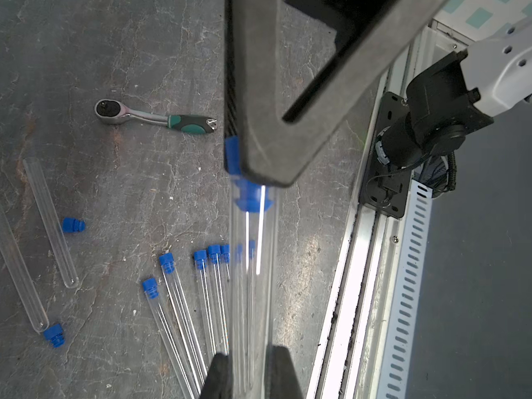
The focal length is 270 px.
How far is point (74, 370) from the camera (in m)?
0.285
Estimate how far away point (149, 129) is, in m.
0.366
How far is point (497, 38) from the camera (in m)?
0.273
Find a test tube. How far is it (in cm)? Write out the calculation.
Position in the image: (31, 164)
Opposite edges: (29, 157), (73, 287)
Size in pixels = √((73 - 29)² + (287 - 157)²) = 137 px
Physical size ≈ 15.2 cm
Depth = focal length × physical size / size in pixels = 270 × 15.2 / 137 = 30.0 cm
